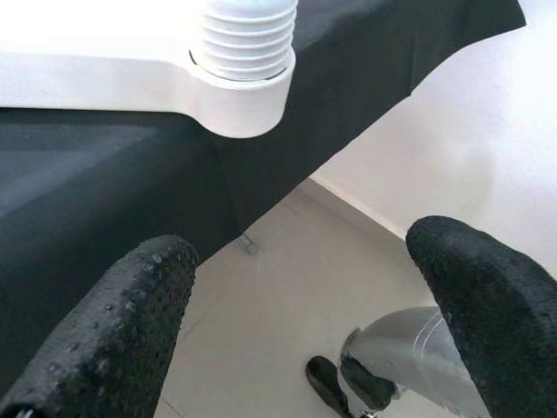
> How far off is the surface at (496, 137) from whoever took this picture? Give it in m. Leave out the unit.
0.630
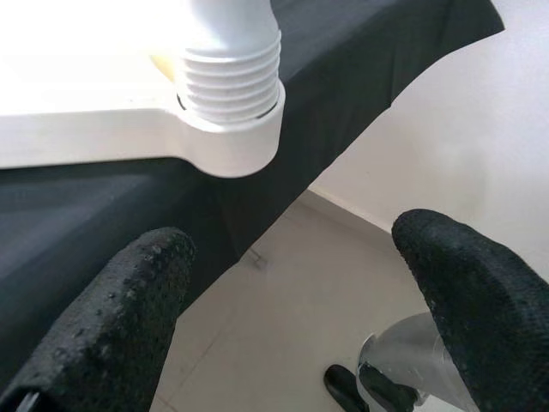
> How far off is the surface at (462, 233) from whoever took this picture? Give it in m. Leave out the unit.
0.080
